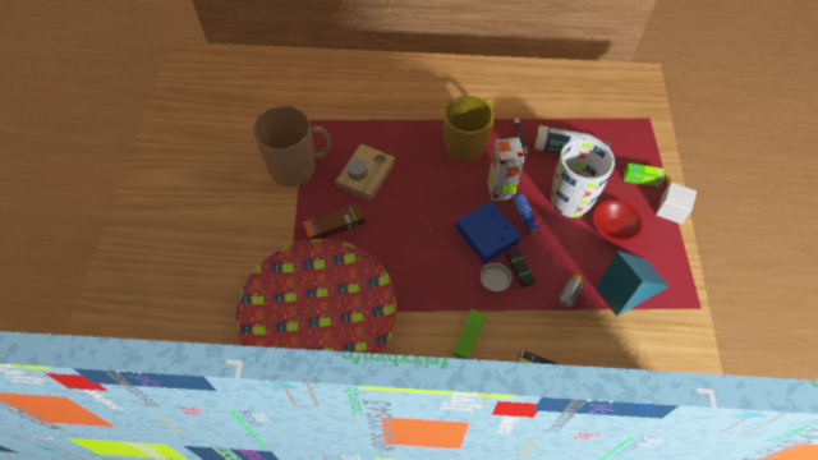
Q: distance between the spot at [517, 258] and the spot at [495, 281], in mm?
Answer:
53 mm
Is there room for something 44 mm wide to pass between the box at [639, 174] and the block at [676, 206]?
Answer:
no
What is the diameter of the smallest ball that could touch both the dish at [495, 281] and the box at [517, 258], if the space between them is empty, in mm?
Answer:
11 mm
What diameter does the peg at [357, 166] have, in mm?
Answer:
35 mm
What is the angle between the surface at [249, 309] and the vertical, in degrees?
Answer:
67 deg
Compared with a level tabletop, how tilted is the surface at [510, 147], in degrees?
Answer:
0 deg
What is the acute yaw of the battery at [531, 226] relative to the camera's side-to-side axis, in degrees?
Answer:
73 deg
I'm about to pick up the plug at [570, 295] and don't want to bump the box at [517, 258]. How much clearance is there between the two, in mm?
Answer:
44 mm
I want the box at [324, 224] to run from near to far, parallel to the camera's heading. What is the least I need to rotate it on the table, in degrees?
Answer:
67 deg
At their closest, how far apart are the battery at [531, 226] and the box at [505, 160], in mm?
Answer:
8 mm
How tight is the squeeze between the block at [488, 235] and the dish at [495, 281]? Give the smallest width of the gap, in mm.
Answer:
9 mm
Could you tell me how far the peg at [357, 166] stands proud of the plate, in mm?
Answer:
20 mm
